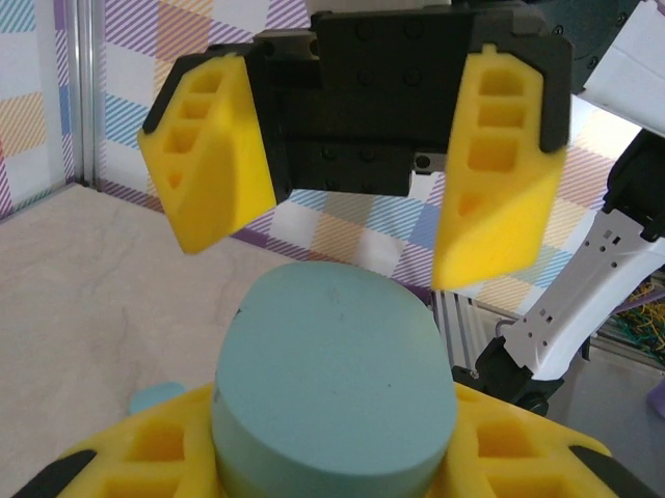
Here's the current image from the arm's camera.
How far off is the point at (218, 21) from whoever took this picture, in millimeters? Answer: 654 mm
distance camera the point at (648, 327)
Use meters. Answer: 0.872 m
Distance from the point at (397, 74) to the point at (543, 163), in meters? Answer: 0.069 m
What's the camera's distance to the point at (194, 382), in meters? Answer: 0.493 m
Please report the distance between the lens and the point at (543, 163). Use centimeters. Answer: 8.7 cm
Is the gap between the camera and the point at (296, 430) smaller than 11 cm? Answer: yes
